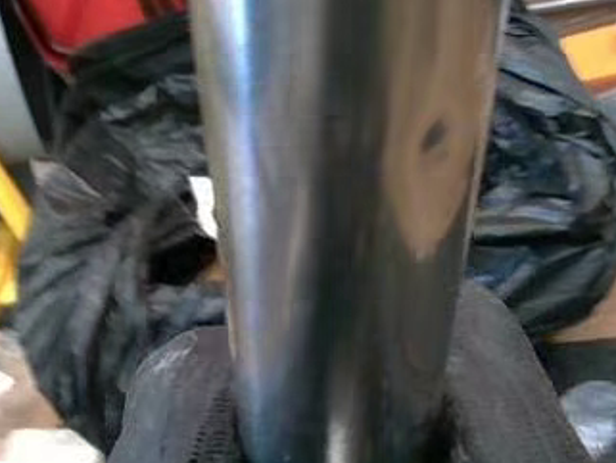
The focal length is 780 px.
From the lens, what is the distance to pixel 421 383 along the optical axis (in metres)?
0.064

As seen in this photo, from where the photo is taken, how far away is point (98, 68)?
0.870 meters

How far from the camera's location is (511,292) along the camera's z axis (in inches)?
22.92

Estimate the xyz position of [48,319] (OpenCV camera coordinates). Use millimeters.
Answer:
(-222, 76, 647)

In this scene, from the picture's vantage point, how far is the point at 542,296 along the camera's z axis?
1.914 ft

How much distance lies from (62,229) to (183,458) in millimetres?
682

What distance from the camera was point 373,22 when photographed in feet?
0.202

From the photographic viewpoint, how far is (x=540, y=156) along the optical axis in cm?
63.1

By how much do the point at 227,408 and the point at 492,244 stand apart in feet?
1.737

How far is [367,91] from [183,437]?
33mm

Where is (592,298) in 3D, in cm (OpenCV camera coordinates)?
(20.6, 5.0, 59.0)

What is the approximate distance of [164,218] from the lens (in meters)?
0.741

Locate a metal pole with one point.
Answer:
(332, 193)

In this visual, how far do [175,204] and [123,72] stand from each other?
197mm

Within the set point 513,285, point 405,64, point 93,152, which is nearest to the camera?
point 405,64

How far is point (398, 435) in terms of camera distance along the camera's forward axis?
0.212ft

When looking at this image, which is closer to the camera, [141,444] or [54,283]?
[141,444]

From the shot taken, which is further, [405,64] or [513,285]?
[513,285]
